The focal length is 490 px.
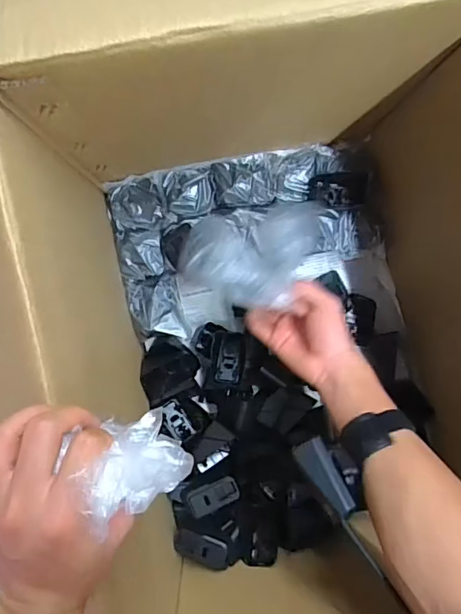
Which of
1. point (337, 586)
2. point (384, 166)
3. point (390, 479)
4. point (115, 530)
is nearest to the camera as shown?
point (115, 530)

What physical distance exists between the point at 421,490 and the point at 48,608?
27.2 cm

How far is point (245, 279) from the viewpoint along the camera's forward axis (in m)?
0.480

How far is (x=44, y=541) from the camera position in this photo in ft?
0.884

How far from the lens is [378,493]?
403 mm

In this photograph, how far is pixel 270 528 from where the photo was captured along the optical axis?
63.0 centimetres

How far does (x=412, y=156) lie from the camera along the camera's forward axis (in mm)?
542

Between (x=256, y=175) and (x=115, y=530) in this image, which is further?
(x=256, y=175)

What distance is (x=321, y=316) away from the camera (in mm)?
498

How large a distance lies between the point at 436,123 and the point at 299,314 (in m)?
0.229

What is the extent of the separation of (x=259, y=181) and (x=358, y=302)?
0.225 m

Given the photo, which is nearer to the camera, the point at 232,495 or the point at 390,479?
the point at 390,479

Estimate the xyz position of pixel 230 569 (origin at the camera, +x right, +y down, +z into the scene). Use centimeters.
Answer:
(0.0, 33.8, 62.8)

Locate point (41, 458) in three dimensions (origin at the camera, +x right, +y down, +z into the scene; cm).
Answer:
(-10.8, 8.7, 27.9)

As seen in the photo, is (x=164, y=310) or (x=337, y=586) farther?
(x=164, y=310)

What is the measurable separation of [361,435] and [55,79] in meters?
0.379

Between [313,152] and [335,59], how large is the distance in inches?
8.39

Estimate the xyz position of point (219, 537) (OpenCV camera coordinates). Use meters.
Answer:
(-0.014, 0.302, 0.639)

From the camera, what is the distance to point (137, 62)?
0.351m

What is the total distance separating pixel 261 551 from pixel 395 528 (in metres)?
0.300

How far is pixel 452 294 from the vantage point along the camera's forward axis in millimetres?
540

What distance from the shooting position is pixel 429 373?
0.656 metres

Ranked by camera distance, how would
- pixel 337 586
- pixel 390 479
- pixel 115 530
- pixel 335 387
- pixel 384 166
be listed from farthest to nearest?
pixel 384 166 > pixel 337 586 > pixel 335 387 > pixel 390 479 > pixel 115 530
